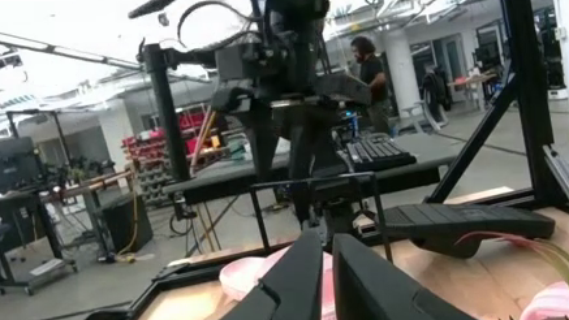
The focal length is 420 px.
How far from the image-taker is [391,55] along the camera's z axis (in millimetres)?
4310

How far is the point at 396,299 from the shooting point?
0.068 metres

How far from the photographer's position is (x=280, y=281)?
2.95 inches

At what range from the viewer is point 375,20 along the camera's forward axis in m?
4.296

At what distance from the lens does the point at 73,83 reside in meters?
4.412

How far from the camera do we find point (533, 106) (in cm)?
68.4

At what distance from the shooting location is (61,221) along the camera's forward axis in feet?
12.901

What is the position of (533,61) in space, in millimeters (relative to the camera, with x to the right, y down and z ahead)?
(395, -156, 670)

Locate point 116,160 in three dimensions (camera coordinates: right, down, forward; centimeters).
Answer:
(-181.0, 1.0, 455.3)

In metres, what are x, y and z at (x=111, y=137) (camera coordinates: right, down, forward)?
(-1.853, -0.241, 4.532)

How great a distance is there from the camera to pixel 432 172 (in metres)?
1.022

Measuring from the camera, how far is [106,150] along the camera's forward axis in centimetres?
452.7
